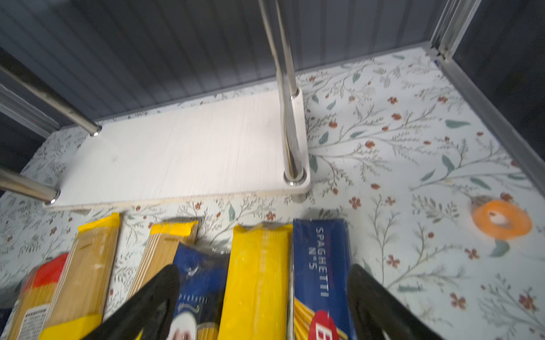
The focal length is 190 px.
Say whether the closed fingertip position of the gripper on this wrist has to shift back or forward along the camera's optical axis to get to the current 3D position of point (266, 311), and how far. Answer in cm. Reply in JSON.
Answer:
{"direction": "forward", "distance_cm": 12.9}

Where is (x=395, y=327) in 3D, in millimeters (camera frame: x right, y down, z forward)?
(45, 52, 65)

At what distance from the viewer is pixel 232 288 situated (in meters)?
0.25

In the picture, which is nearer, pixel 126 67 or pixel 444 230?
pixel 444 230

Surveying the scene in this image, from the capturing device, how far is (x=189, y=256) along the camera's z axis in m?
0.27

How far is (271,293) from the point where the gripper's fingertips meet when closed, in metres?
0.17

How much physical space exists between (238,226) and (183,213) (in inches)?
4.49

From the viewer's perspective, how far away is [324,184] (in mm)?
309

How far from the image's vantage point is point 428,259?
22.6 cm

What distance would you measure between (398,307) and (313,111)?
14.42 inches

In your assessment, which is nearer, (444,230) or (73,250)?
(444,230)

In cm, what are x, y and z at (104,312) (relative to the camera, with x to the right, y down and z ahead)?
(-24.3, 21.3, 29.3)

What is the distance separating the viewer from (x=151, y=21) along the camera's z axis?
426mm

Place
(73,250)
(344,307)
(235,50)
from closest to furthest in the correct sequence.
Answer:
(344,307), (73,250), (235,50)

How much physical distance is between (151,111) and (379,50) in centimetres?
62.8

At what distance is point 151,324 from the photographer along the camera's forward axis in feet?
0.23

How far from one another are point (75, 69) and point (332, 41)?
0.68 meters

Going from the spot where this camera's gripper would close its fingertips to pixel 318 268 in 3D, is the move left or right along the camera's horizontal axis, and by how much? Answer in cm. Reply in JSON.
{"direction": "right", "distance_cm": 6.5}

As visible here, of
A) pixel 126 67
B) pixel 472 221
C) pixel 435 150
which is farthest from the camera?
pixel 126 67

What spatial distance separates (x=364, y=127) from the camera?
343 mm

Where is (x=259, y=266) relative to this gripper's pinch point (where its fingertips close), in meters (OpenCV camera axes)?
(-0.003, 0.073, 0.157)

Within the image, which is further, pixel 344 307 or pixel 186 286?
pixel 186 286

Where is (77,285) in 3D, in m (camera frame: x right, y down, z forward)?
(-0.289, 0.175, 0.297)

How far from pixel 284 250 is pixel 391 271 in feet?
0.43

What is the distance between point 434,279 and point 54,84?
949 millimetres

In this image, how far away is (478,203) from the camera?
242mm

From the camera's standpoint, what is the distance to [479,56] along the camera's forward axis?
0.36 m
